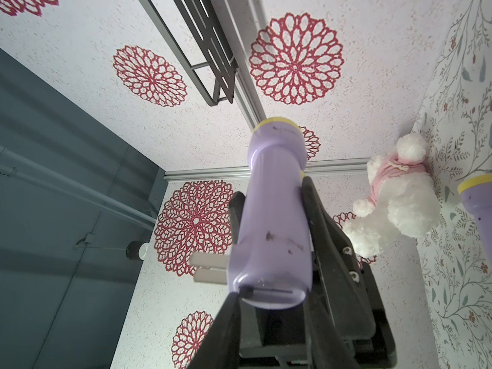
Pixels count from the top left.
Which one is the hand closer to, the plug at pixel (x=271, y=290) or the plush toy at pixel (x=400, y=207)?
Closer one's the plug.
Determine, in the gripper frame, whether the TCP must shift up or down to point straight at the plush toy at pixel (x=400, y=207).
The gripper should go down.
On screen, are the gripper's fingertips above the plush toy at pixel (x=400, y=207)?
No.
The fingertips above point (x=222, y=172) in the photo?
No.
